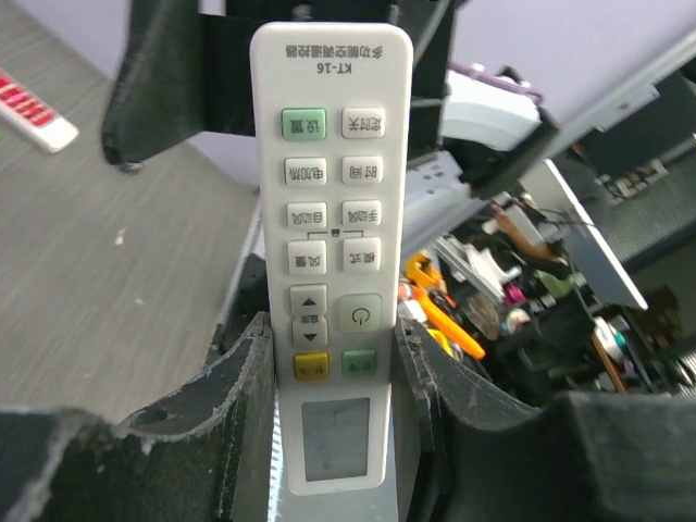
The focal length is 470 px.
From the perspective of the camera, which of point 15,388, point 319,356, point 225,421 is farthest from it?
point 15,388

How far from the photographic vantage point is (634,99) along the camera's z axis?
2.939ft

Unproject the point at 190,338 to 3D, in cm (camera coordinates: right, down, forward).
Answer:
(-18.5, 9.1, 55.3)

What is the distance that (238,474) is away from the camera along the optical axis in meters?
0.07

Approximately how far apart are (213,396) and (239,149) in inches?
31.44

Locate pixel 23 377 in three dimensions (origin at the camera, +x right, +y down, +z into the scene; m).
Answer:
(-0.275, 0.099, 0.395)

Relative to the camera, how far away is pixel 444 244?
1.48 metres

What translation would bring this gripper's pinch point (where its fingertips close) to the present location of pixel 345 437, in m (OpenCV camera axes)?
(0.001, 0.038, 0.001)

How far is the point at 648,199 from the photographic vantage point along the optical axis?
4738mm

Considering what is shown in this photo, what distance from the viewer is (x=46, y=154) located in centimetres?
55.0

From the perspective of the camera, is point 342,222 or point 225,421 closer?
point 225,421

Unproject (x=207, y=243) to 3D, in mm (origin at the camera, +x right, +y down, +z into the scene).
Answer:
(-202, -26, 676)

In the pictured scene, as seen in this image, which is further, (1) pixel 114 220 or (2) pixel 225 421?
(1) pixel 114 220

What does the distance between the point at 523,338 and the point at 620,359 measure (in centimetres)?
69.1

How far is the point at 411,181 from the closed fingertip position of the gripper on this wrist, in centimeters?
42.6

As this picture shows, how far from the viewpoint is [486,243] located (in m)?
1.56

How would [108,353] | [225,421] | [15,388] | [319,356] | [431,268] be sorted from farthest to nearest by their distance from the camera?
1. [431,268]
2. [108,353]
3. [15,388]
4. [319,356]
5. [225,421]

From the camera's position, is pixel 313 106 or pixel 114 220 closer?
pixel 313 106

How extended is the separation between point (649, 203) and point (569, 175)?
452.8 cm

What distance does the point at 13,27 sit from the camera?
2.072 feet

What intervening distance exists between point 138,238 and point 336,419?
0.51 meters

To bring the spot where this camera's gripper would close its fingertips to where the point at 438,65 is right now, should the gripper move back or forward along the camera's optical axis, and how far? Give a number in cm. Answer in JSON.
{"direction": "forward", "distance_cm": 4.5}

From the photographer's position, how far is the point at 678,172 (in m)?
4.69

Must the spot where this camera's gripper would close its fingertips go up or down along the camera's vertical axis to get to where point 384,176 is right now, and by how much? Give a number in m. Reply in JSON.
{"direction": "up", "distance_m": 0.038}

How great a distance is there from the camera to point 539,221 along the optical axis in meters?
1.02

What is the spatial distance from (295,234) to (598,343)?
10.076 ft

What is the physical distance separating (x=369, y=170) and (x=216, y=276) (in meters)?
0.57
